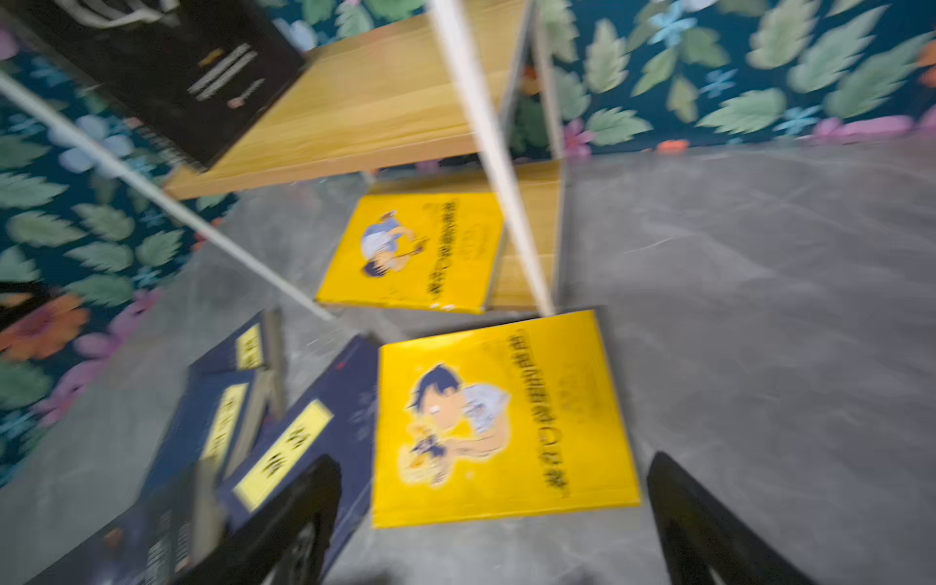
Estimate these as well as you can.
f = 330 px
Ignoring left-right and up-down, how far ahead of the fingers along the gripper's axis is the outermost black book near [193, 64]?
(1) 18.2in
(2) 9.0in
2
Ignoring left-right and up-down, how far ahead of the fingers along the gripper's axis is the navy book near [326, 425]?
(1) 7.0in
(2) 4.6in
1
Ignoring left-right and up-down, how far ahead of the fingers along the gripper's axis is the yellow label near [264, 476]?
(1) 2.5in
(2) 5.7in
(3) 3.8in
2
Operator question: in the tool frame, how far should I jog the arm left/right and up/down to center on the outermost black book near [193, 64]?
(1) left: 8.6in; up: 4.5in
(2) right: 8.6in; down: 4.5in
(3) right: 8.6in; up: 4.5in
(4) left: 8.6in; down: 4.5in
1
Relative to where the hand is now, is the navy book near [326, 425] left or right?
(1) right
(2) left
2
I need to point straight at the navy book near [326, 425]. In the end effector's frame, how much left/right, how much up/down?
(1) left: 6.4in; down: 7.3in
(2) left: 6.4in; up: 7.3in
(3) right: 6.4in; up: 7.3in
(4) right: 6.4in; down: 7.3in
1
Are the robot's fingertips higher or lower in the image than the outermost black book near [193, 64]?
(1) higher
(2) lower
2
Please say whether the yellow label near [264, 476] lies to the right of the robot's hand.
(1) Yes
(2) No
2
